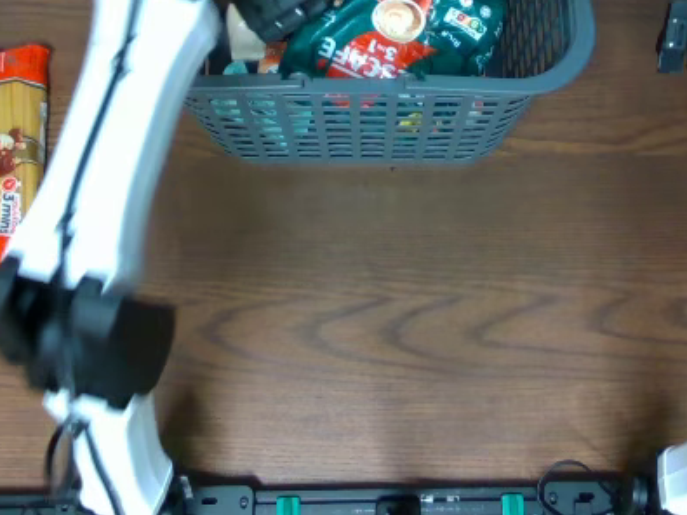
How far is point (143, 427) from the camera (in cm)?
60.7
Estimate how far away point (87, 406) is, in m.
0.527
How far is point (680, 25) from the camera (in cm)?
72.1
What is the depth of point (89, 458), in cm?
58.6
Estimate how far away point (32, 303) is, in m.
0.495
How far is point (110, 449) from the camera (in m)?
0.571
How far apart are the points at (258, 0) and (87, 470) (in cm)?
39.2
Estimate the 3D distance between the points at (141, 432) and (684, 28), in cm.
57.8
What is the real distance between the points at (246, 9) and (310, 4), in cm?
5.5
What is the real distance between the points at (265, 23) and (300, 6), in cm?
3.4
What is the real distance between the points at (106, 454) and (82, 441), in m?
0.022
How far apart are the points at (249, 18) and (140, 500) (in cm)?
40.2
